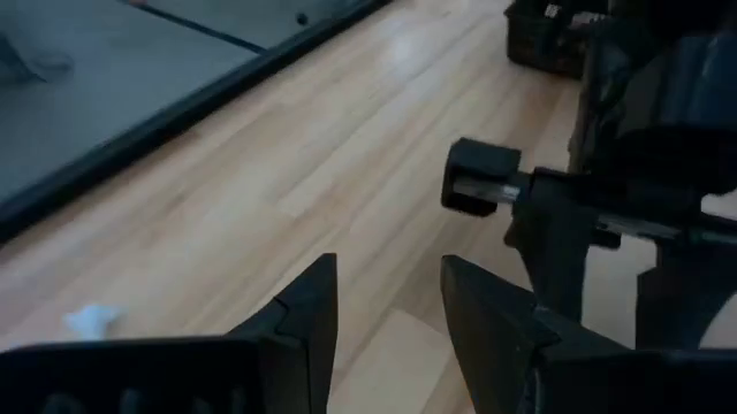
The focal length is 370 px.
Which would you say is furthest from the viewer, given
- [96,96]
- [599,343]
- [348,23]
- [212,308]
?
[96,96]

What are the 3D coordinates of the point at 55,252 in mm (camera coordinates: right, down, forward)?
(-220, 29, 257)

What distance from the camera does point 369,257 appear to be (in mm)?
254

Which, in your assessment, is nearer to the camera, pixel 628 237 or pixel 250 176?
pixel 628 237

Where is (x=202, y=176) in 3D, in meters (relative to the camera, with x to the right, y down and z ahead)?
(-0.139, -0.028, 0.307)

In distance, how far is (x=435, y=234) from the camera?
0.873ft

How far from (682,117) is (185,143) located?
346 millimetres

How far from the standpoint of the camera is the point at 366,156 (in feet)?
1.049

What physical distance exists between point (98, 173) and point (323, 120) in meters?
0.192

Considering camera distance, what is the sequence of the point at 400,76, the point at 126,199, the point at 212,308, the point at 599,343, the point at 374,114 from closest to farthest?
the point at 599,343, the point at 212,308, the point at 126,199, the point at 374,114, the point at 400,76

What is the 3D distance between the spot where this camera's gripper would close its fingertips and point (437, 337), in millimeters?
124

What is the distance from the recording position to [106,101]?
5.956 ft

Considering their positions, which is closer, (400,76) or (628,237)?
(628,237)

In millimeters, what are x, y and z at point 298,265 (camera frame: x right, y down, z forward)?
(-48, 37, 250)

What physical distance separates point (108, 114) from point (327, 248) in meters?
1.973

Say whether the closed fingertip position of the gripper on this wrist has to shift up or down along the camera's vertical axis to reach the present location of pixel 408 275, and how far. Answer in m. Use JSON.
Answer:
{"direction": "down", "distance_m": 0.023}

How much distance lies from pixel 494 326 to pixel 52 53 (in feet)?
9.632

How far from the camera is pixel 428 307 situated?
0.753ft

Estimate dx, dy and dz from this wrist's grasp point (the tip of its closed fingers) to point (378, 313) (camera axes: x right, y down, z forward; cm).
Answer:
(-0.6, 4.4, 11.8)

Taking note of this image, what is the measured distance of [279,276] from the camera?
0.244 metres

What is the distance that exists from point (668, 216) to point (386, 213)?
0.166 metres

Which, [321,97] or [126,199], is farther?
[321,97]

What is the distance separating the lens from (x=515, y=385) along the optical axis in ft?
0.226

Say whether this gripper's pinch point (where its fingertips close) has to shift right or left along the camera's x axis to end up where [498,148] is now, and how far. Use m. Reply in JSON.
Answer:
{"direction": "right", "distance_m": 0.052}

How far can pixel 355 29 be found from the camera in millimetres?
483

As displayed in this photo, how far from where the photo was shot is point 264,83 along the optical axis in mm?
401

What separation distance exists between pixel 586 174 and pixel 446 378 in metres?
0.129
